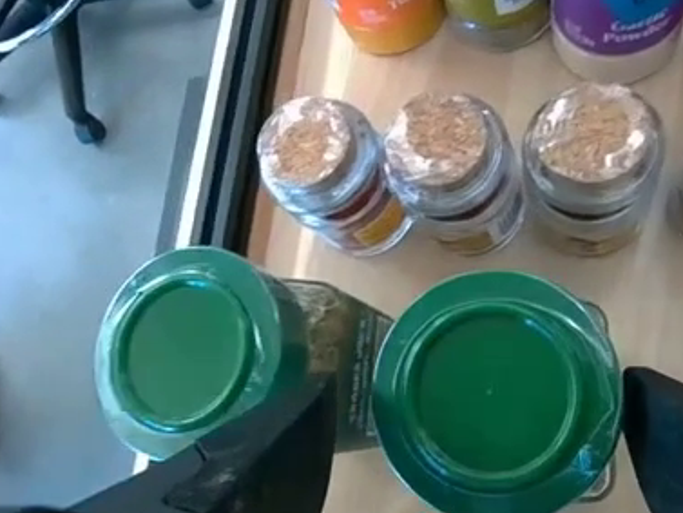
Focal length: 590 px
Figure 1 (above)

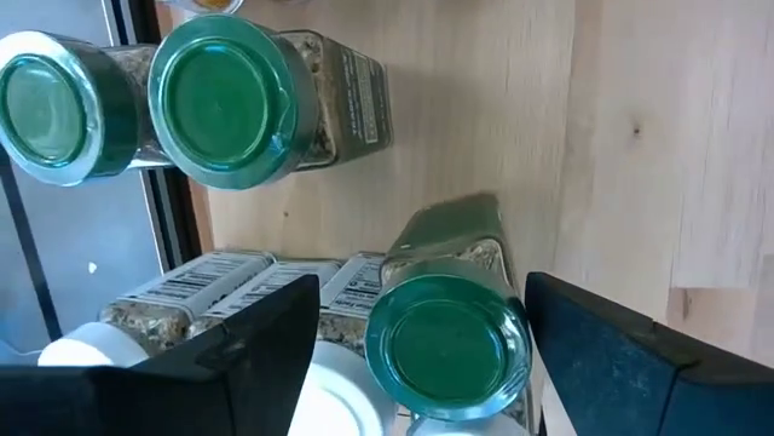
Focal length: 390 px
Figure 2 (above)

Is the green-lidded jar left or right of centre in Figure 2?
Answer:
Left.
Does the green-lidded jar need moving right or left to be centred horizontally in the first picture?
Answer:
Left.
